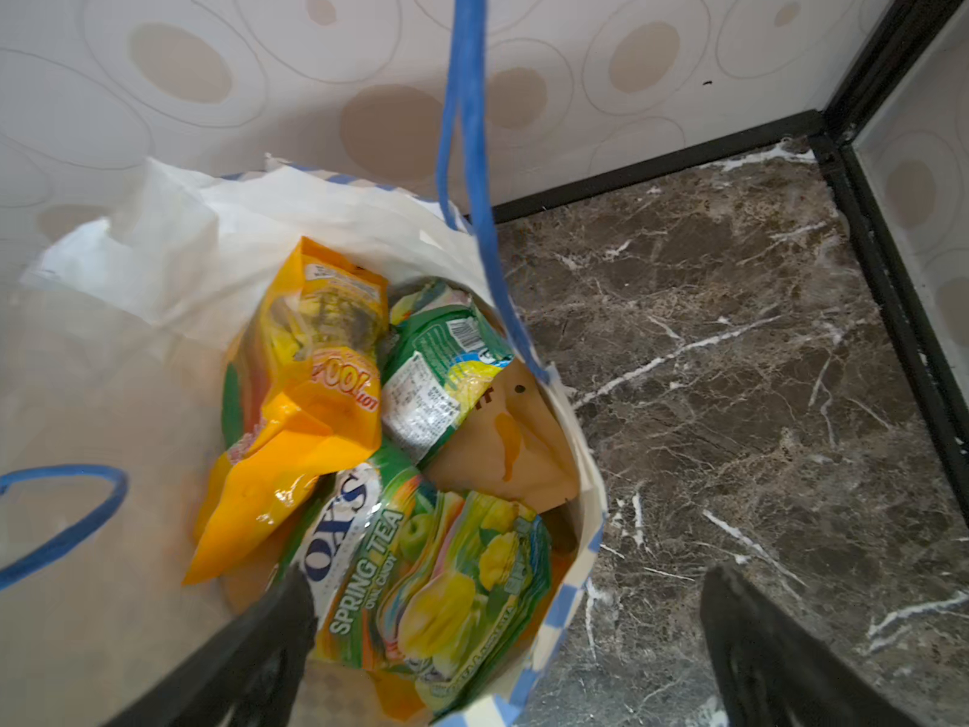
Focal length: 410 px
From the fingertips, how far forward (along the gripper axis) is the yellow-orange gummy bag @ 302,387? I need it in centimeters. approximately 12.0 cm
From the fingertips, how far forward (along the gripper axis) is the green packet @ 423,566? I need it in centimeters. approximately 8.9 cm
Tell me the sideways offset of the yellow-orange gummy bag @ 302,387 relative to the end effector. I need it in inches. left by 4.1 in
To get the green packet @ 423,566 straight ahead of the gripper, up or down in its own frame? down
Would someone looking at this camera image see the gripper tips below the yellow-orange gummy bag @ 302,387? yes
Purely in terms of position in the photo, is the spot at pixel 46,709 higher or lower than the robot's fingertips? lower
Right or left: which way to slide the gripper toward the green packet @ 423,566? left
